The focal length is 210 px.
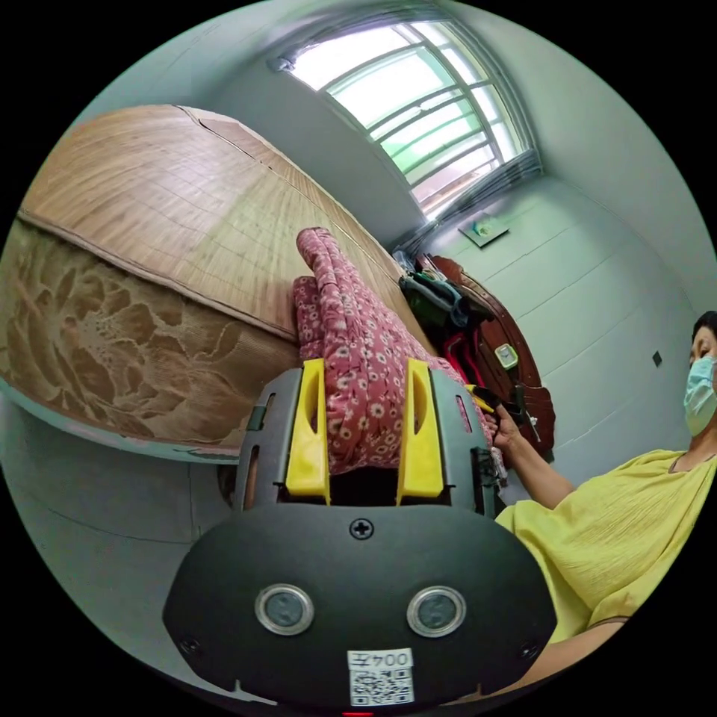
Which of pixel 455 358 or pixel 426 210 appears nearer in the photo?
pixel 455 358

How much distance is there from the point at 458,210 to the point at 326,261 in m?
2.838

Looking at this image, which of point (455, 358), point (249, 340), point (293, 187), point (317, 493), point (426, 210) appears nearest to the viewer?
point (317, 493)

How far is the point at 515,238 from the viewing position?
1692 mm

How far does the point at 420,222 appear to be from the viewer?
7.214ft

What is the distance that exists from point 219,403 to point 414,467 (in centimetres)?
19.7

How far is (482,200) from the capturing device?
6.196 feet

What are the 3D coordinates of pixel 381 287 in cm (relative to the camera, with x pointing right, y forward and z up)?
(8.0, 78.1, 30.0)

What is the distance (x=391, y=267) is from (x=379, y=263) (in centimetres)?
38.7

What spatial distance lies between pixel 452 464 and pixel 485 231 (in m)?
2.847

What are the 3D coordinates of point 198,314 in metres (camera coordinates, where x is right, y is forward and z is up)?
(-0.144, 0.151, 0.046)

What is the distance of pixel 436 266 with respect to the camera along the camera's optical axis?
2.120 metres

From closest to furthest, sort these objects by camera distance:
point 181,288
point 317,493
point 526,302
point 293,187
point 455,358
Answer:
point 317,493
point 181,288
point 293,187
point 455,358
point 526,302

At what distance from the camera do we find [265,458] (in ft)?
0.221

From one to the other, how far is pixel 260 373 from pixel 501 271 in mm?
2410

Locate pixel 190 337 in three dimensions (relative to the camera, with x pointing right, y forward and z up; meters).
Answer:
(-0.148, 0.146, 0.024)

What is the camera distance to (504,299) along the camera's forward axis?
67.14 inches

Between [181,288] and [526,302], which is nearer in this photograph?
[181,288]

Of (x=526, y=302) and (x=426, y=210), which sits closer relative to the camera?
(x=526, y=302)

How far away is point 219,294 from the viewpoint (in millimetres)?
172

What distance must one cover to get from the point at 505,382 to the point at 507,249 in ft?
5.091

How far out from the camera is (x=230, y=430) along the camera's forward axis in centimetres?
21.1

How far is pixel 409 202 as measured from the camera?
196.0cm
